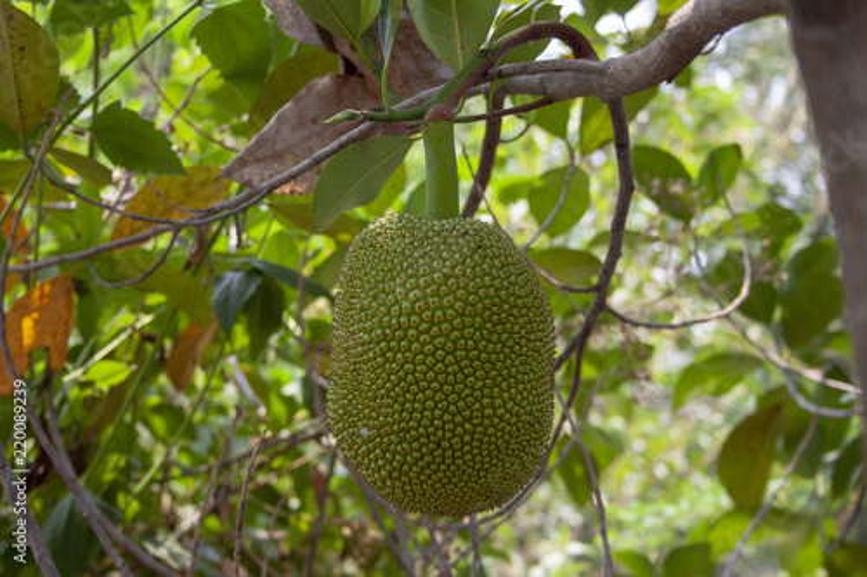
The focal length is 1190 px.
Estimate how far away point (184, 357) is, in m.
1.439
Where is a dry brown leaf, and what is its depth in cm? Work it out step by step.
Pixel: (300, 132)
Edges: (241, 182), (363, 78)
Size in the image = sqrt((363 - 241)**2 + (182 - 78)**2) = 160 px
Physical size ~ 15.0 cm
Distance = focal length * physical size / size in the image = 1190 * 15.0 / 160 = 111.6 cm
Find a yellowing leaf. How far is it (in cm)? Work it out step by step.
Pixel: (170, 200)
Edges: (111, 231), (224, 181)
Size in the image = sqrt((224 - 111)**2 + (231 - 181)**2) = 124 px
Physical size ~ 13.3 cm
Distance = focal length * physical size / size in the image = 1190 * 13.3 / 124 = 127.6 cm
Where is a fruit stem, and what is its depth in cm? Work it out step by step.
Pixel: (441, 167)
Edges: (436, 108), (443, 219)
Size in the image = sqrt((443 - 436)**2 + (219 - 108)**2) = 111 px
Physical size ~ 10.0 cm
Distance = focal length * physical size / size in the image = 1190 * 10.0 / 111 = 107.2 cm
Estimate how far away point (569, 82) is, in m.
0.990
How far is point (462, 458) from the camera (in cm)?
98.7
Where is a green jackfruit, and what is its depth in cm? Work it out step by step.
Pixel: (439, 366)
Edges: (422, 217), (456, 515)
Size in the image = sqrt((456 - 422)**2 + (515 - 217)**2) = 300 px
Physical size ~ 25.4 cm
Distance = focal length * physical size / size in the image = 1190 * 25.4 / 300 = 100.8 cm
